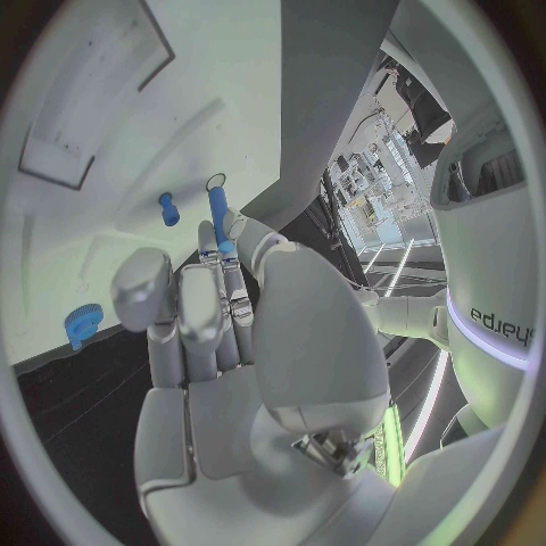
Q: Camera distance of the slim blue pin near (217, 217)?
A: Approximately 128 millimeters.
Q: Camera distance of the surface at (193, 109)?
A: Approximately 67 millimeters.
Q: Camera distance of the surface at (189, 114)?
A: Approximately 67 millimeters.
